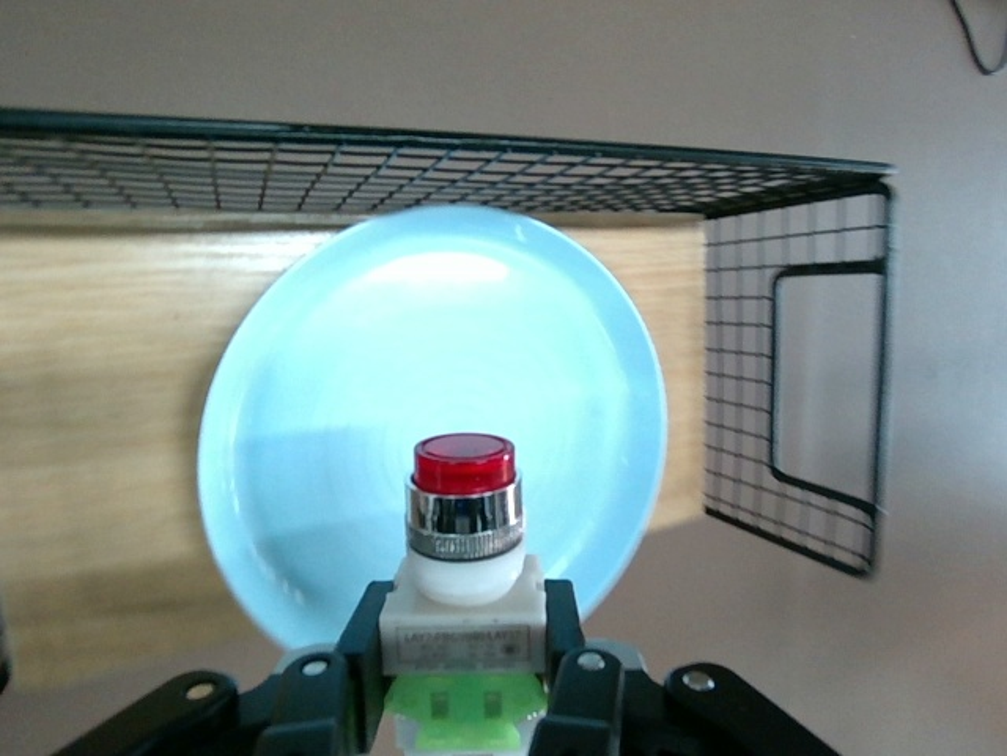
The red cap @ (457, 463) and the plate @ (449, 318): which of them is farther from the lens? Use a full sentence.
Between the red cap @ (457, 463) and the plate @ (449, 318), the more distant from the lens is the plate.

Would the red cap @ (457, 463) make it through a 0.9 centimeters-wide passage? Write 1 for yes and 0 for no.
0

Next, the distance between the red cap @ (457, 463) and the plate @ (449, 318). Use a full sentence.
A string stretched from the red cap @ (457, 463) to the plate @ (449, 318) would measure 4.7 inches.

